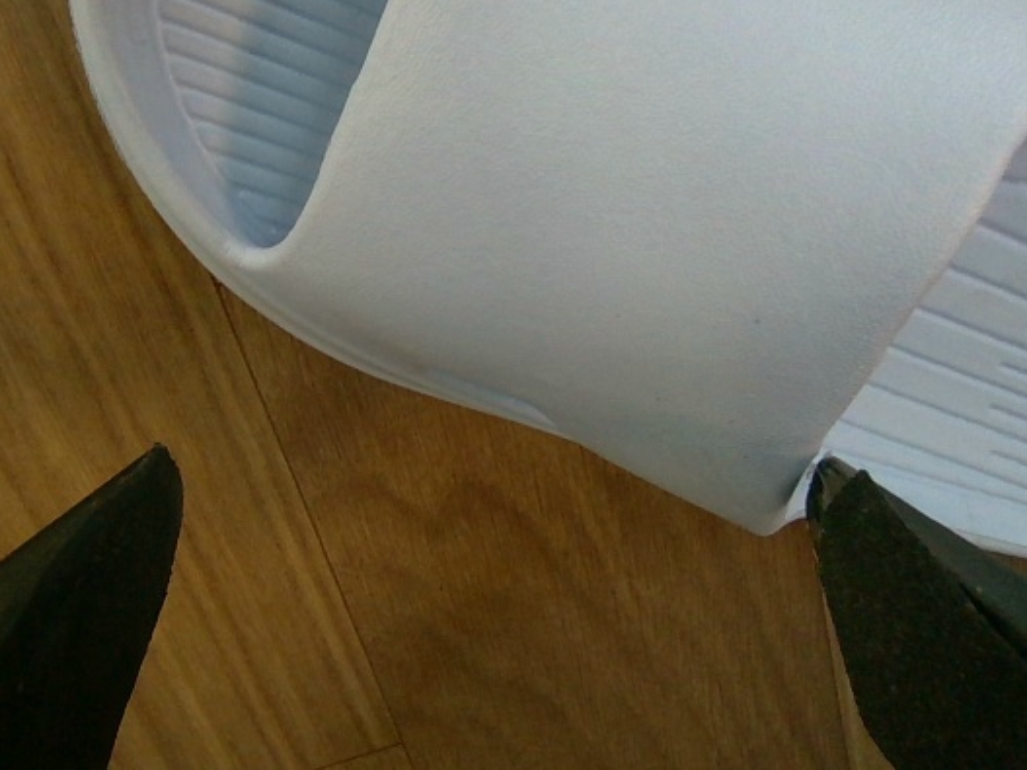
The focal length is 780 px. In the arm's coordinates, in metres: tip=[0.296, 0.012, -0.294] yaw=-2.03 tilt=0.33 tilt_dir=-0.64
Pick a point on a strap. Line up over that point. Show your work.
Strap: pixel (636, 166)
Where the gripper would land: (471, 432)
Error right in the image ≈ 0.014 m
Error up in the image ≈ 0.040 m
Image right, in the arm's axes = (cos(yaw), sin(yaw)) = (cos(-2.03), sin(-2.03)) = (-0.443, -0.896)
Image up, in the arm's axes = (-sin(yaw), cos(yaw)) = (0.896, -0.443)
Move = error right * image right + error up * image up = 0.014 * (-0.443, -0.896) + 0.040 * (0.896, -0.443) = (0.030, -0.030) m
Target = tip + move = (0.296, 0.012) + (0.030, -0.030) = (0.326, -0.018) m
Distance to move = sqrt(0.030^2 + (-0.030)^2) = 0.042 m
Lined up before the move (within 0.02 m)? 0.042 >= 0.02, so no
